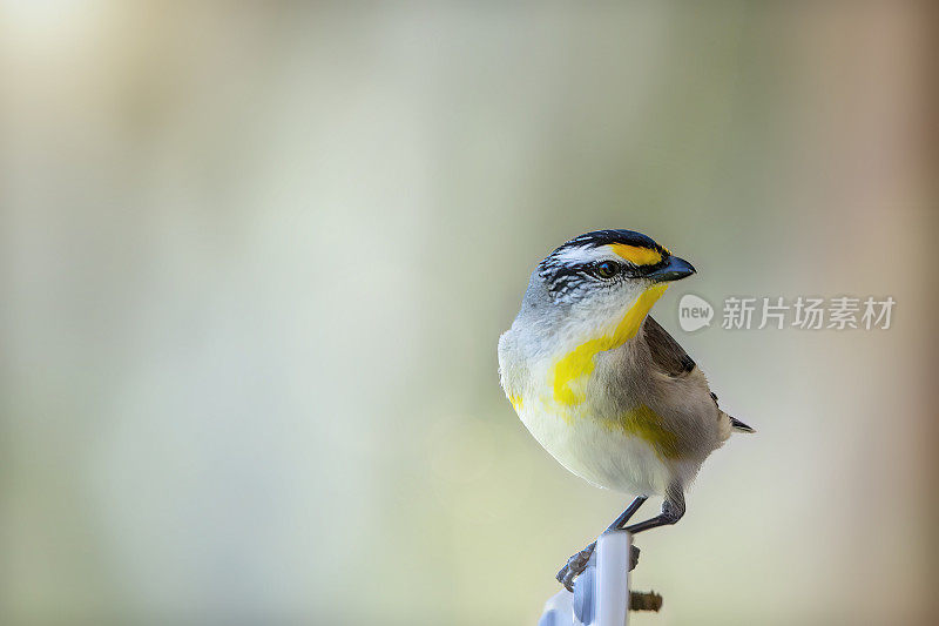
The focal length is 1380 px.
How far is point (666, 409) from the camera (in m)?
0.329
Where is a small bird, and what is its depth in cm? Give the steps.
Pixel: (612, 375)
Edge pixels: (576, 237), (633, 565)
Apparent span = sqrt((633 - 576)**2 + (565 - 237)**2) = 333 px
Actual span ~ 7.8 cm
Depth = focal length * actual span / apparent span = 1380 * 7.8 / 333 = 32.3 cm
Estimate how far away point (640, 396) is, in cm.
32.4
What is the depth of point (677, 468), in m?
0.337
